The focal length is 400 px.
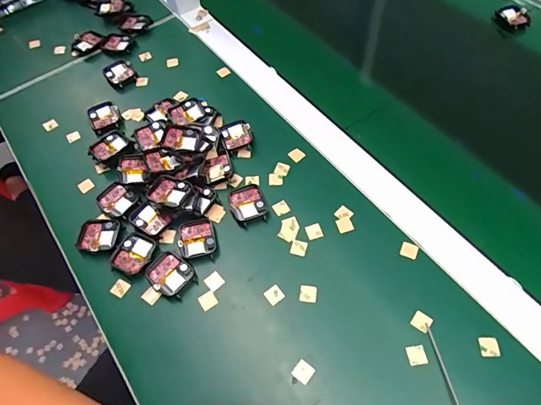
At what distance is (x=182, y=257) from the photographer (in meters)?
0.402

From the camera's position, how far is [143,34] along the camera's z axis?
601 mm

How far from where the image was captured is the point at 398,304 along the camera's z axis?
37.4 cm

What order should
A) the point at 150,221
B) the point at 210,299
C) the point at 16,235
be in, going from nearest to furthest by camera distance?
1. the point at 210,299
2. the point at 150,221
3. the point at 16,235

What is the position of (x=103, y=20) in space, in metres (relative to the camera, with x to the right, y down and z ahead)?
(-0.264, -0.288, 0.626)

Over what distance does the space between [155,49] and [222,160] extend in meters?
0.247

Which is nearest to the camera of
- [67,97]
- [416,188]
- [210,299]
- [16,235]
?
[210,299]

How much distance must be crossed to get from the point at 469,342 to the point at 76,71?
23.43 inches

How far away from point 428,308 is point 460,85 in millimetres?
423

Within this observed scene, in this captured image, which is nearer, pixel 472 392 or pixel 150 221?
pixel 472 392

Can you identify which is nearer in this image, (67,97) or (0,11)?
(67,97)

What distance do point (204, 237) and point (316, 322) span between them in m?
0.144

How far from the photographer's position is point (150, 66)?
574mm

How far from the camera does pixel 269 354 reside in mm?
360

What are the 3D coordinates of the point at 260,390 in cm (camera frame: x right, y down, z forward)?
(-0.9, 16.3, 34.4)

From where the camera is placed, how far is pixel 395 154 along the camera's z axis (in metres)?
0.475

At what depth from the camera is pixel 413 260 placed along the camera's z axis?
1.298 feet

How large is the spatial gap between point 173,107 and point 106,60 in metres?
0.160

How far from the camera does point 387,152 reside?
0.477 meters

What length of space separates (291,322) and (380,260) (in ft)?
0.355

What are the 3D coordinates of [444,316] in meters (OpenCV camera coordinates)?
(0.160, 0.105, 0.365)

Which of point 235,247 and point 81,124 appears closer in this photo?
point 235,247

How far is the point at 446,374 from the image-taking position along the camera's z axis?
342 millimetres
